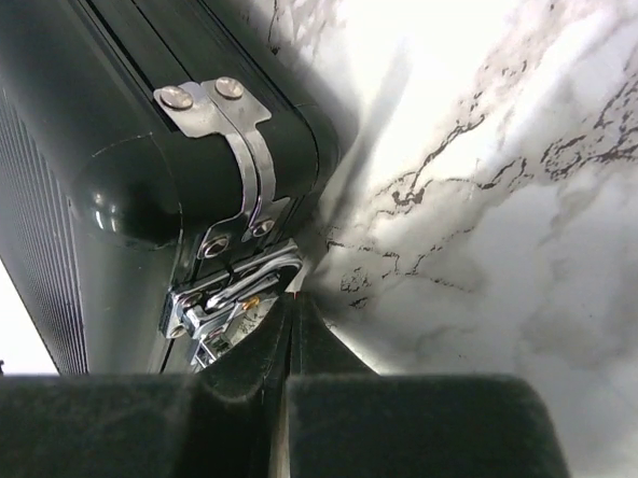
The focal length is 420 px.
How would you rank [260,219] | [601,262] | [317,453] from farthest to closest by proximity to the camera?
1. [260,219]
2. [601,262]
3. [317,453]

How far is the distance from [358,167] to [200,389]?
8.2 centimetres

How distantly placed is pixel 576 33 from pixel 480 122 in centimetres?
2.1

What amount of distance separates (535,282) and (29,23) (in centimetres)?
11.9

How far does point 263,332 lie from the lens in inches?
4.07

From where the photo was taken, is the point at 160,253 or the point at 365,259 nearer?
the point at 160,253

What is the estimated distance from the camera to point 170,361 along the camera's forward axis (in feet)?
0.46

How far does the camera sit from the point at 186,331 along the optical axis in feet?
0.39

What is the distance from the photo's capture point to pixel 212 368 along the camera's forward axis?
8.1 cm

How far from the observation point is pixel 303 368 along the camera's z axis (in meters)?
0.08

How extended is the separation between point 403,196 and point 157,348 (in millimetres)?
88

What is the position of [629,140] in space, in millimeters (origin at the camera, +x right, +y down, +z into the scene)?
(50, -16, 68)

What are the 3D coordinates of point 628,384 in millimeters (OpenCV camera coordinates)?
(60, 28, 82)

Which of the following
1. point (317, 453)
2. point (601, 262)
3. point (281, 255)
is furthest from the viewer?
point (281, 255)

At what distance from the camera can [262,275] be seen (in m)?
0.12

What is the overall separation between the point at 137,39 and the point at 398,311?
0.10 meters

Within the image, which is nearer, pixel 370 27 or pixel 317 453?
pixel 317 453

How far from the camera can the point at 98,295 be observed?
0.11 meters

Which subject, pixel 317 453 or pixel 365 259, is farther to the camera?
pixel 365 259

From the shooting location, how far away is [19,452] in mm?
30

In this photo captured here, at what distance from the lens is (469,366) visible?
10.8 centimetres

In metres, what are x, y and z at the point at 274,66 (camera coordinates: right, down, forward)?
(-0.012, -0.045, 0.110)
